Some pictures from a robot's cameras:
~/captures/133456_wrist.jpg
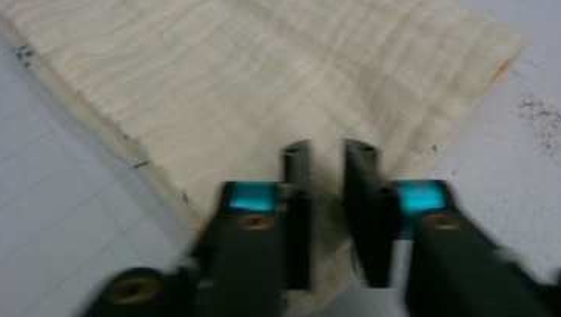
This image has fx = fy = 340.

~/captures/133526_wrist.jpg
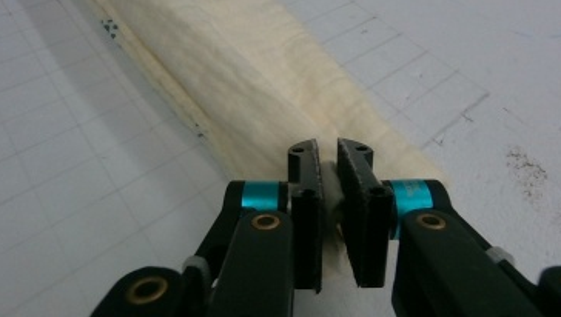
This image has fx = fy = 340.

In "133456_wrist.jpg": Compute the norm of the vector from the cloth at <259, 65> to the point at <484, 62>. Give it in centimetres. 8.5
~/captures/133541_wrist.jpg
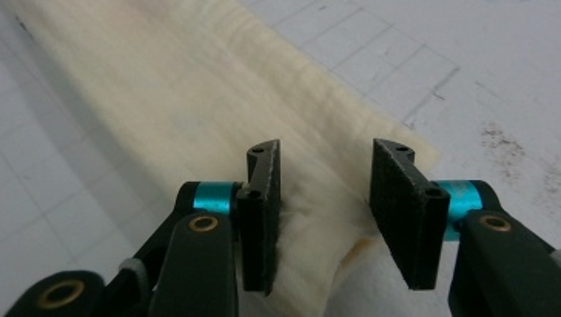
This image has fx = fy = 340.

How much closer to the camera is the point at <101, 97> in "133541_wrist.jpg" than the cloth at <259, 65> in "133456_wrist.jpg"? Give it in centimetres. 2.3
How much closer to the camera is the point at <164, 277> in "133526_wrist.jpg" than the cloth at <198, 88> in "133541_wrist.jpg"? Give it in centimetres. 6.7
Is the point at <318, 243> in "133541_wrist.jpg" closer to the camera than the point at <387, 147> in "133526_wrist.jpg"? yes
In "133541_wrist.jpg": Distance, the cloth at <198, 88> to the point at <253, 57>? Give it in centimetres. 2.5
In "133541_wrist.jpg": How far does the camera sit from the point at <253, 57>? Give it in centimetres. 12.9
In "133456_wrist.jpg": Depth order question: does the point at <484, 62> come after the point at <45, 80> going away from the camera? no
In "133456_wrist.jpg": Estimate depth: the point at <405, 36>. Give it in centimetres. 12.6
